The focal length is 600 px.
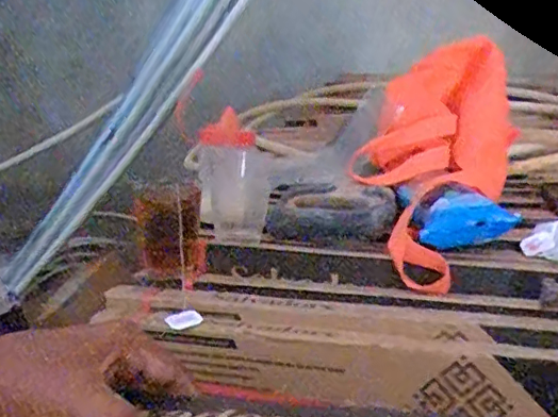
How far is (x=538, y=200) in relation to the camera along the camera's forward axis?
655 mm

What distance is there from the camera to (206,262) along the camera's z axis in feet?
1.999

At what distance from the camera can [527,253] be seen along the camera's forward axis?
0.546 metres

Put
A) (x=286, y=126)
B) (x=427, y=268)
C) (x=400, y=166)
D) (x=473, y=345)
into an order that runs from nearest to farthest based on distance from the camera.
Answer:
1. (x=473, y=345)
2. (x=427, y=268)
3. (x=400, y=166)
4. (x=286, y=126)

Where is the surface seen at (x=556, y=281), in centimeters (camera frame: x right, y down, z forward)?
(22.9, 6.0, 49.3)

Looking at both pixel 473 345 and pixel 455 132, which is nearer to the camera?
pixel 473 345

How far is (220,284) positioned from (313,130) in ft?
0.950

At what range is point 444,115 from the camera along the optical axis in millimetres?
648

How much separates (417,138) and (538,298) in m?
0.227

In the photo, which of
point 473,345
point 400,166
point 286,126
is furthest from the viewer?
point 286,126

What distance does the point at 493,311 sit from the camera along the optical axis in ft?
1.586

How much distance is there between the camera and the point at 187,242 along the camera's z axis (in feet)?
1.907

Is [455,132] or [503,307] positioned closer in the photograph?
[503,307]

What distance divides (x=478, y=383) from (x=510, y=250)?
0.536 feet

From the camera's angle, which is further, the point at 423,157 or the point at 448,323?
the point at 423,157

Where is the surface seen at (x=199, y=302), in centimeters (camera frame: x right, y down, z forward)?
(-7.2, 8.5, 54.0)

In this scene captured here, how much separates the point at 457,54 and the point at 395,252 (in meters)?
0.243

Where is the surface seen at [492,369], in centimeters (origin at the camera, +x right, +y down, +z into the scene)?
(15.5, 11.7, 43.2)

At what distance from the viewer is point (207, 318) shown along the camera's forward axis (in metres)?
0.507

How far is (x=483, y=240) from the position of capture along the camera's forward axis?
53.7cm

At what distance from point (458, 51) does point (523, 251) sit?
0.749ft

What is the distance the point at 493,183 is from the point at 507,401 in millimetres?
253

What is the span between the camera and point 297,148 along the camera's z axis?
753 mm
